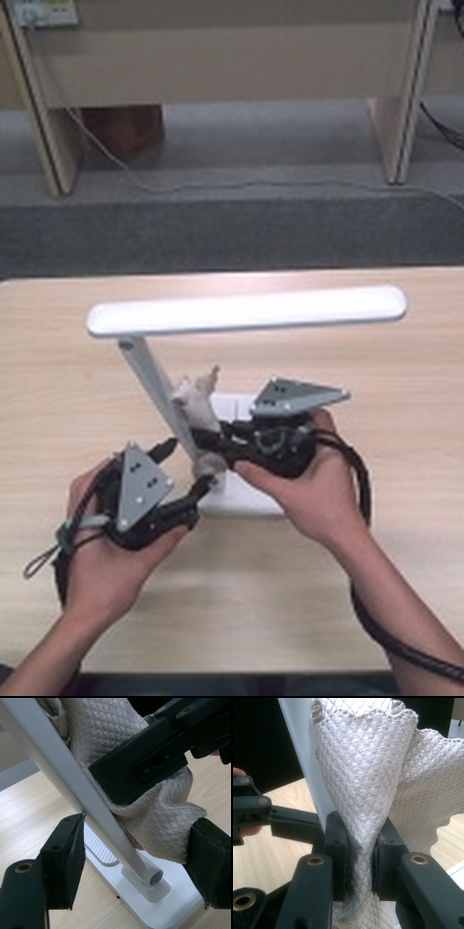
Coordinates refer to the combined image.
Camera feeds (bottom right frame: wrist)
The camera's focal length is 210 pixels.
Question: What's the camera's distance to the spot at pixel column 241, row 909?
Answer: Approximately 5.1 cm.

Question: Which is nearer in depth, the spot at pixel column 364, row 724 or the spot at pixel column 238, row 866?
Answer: The spot at pixel column 364, row 724.

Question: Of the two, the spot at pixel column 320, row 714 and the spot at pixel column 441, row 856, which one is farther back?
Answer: The spot at pixel column 441, row 856.

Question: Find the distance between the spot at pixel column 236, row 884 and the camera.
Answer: Approximately 25.5 cm.

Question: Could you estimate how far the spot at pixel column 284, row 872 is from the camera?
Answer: Approximately 26.0 cm.

